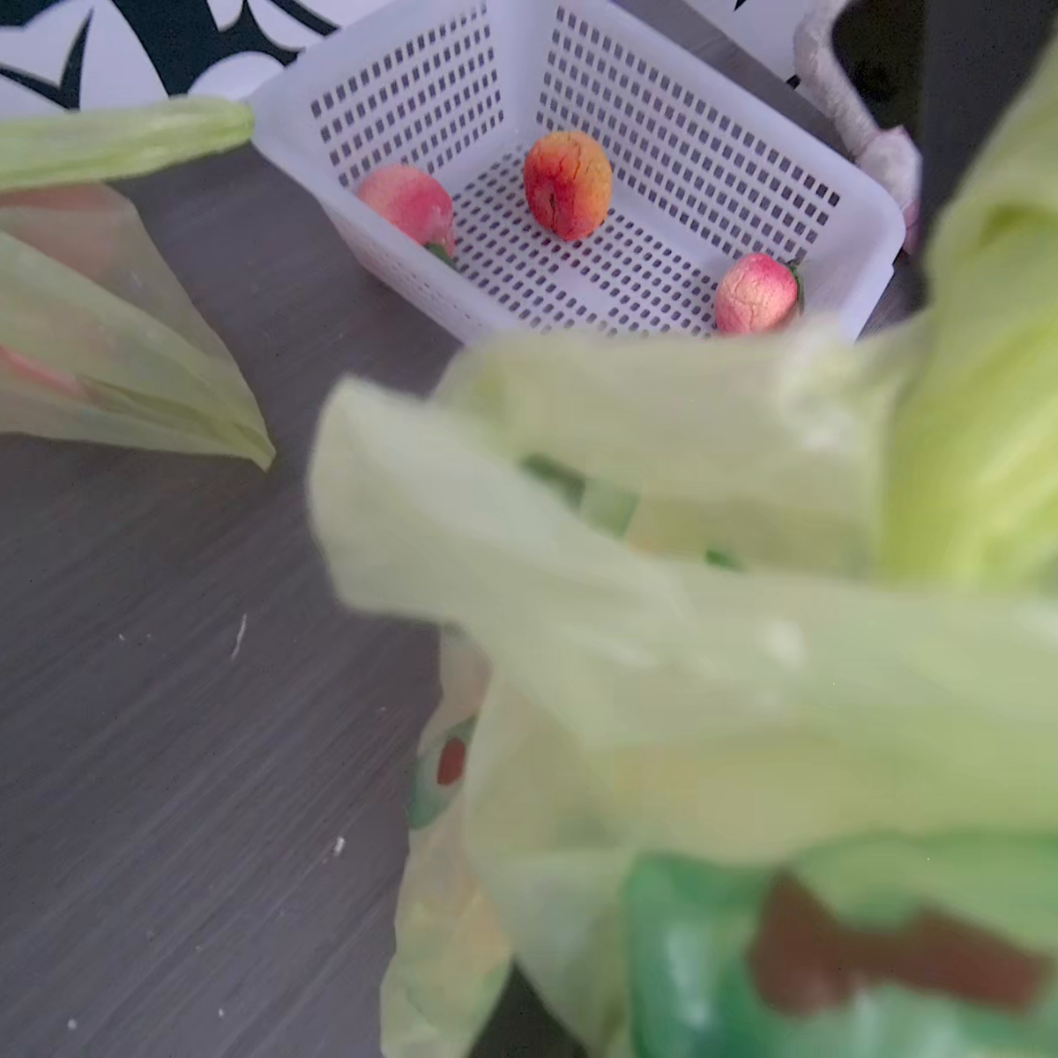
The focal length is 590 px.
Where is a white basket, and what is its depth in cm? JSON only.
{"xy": [656, 93], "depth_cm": 43.8}
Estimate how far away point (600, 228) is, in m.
0.479
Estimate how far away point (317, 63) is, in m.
0.351
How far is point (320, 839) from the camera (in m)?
0.291
